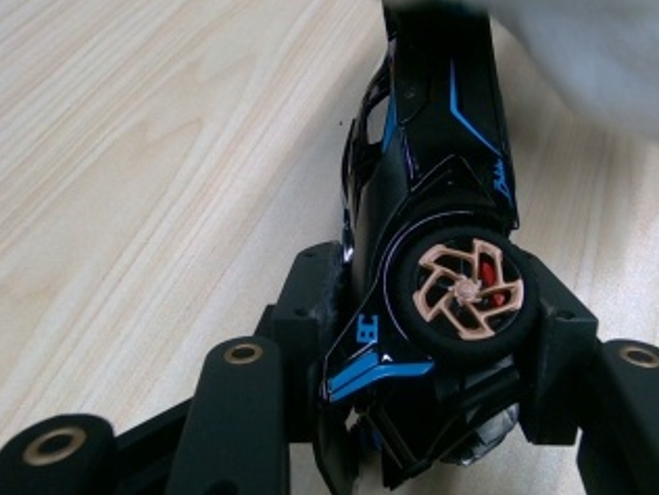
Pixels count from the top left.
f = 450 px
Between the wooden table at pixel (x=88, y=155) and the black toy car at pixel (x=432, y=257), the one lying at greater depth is the wooden table.
